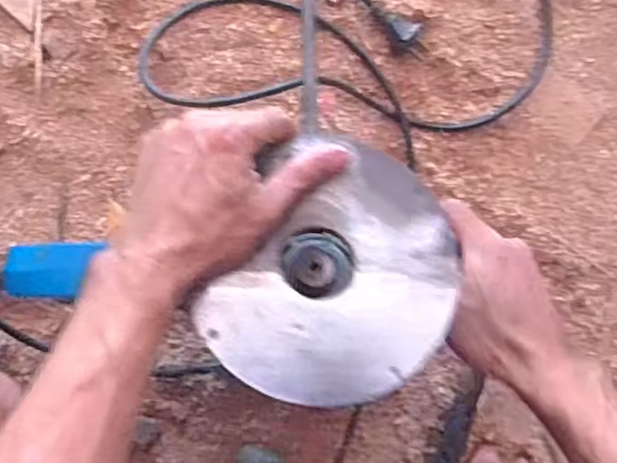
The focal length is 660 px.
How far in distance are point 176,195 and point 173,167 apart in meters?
0.016

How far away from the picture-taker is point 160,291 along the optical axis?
34.0 centimetres

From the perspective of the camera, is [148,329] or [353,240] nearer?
[148,329]

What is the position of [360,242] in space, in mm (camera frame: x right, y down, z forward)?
(29, 5, 391)

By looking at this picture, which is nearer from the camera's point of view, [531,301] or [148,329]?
[148,329]

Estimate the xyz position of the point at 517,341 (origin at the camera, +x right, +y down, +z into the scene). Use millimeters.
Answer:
(122, 63, 421)

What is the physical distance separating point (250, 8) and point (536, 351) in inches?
14.46

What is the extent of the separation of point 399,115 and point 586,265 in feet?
0.731

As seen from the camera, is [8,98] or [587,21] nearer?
[8,98]

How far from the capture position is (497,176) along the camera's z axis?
63.8 cm

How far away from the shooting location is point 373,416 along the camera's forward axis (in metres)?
0.612

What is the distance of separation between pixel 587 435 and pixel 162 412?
334mm

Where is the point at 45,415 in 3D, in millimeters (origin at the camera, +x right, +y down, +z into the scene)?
(-125, 86, 308)

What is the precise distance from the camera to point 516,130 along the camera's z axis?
0.637 metres

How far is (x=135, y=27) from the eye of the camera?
555 mm

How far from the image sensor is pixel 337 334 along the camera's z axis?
1.254 feet

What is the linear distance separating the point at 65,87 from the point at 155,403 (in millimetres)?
282

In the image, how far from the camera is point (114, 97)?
1.839ft

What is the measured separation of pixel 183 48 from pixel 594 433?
417 millimetres

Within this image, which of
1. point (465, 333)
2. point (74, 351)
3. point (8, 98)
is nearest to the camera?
point (74, 351)

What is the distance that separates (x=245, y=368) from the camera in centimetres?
37.5

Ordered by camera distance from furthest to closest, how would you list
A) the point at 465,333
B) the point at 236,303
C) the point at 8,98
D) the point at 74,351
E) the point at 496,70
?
the point at 496,70, the point at 8,98, the point at 465,333, the point at 236,303, the point at 74,351

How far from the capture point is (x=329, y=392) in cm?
37.7
